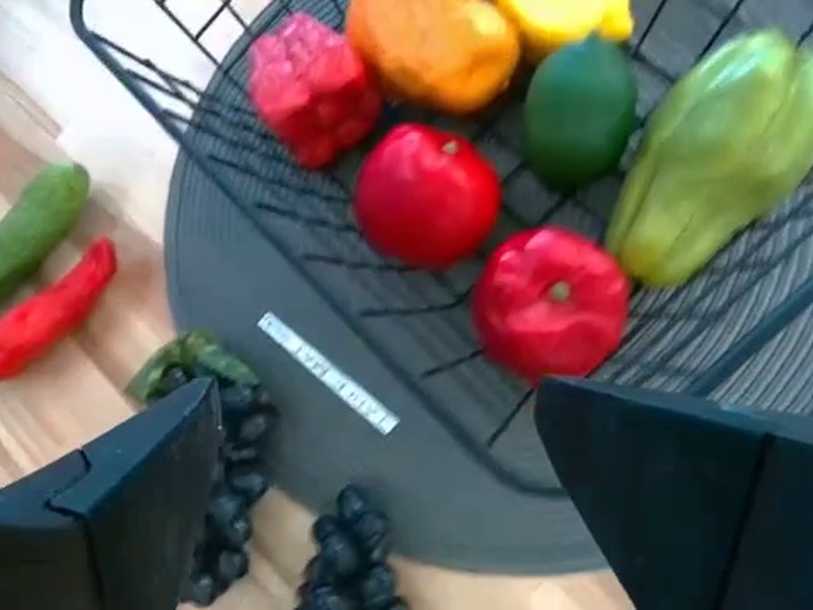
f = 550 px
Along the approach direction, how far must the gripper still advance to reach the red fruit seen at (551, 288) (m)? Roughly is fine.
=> It's 0.12m.
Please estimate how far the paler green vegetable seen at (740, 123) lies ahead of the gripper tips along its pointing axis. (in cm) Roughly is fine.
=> It's 12cm.
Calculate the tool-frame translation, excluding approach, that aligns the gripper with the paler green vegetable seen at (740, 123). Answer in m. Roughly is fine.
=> Go 0.14m right and 0.05m up.
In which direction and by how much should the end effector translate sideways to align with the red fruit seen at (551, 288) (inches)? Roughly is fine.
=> Estimate: 3in right.
